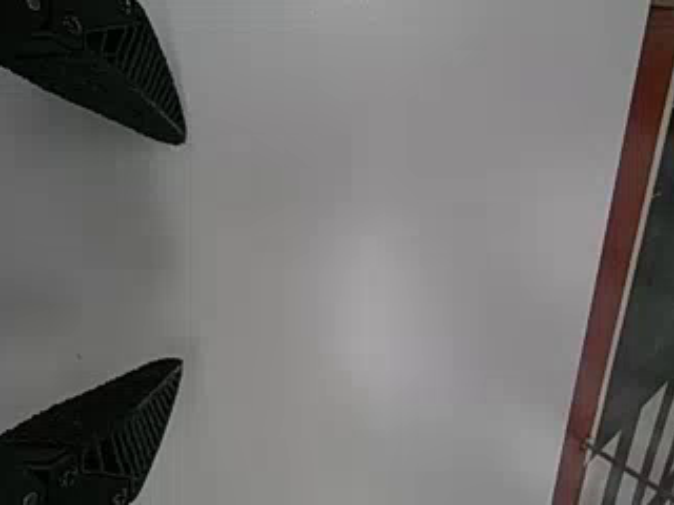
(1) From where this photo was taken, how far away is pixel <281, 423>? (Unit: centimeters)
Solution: 26.8 cm or so.
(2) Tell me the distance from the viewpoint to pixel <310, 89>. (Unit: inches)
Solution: About 8.4 in.
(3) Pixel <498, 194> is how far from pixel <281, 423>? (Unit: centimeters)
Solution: I'd say 21.3 cm.
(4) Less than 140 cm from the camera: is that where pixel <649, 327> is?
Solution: No.
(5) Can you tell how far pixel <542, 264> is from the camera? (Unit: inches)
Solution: It's about 15.5 in away.
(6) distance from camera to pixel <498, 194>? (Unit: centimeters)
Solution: 32.4 cm.
